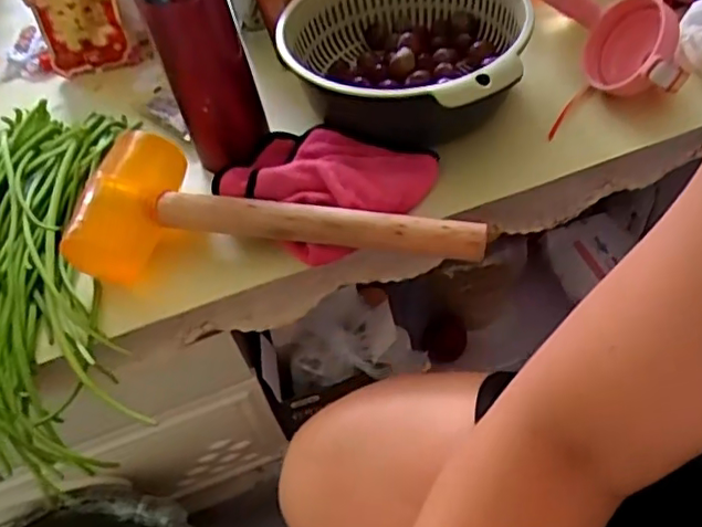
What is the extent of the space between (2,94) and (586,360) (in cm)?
68.4

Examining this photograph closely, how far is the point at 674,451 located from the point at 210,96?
0.418m

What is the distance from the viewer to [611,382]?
1.011ft

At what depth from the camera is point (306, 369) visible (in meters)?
0.719

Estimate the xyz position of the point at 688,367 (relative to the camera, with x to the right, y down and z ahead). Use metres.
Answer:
(0.151, 0.047, 0.284)

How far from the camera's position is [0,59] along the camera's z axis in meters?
0.795

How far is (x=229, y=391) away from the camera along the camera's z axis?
2.185ft

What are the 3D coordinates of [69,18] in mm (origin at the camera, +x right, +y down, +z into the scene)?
(-288, -252, 707)

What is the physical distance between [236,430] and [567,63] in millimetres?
560

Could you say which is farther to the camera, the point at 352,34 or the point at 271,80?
the point at 271,80

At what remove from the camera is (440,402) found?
446 mm

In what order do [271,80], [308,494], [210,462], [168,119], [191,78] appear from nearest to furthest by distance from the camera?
[308,494] → [191,78] → [168,119] → [210,462] → [271,80]

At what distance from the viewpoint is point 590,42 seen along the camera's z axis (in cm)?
62.2

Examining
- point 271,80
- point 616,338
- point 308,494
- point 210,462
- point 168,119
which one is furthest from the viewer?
point 271,80

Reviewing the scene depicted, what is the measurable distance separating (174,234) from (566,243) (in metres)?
0.545

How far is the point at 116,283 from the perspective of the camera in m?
0.532

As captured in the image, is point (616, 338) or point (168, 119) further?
point (168, 119)

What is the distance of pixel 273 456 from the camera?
77.2cm

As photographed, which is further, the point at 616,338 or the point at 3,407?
the point at 3,407

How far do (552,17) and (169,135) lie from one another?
1.406 feet

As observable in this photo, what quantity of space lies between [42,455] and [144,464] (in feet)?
0.759

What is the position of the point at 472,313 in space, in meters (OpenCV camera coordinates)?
(0.159, 0.065, 0.846)

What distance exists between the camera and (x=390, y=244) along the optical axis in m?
0.494
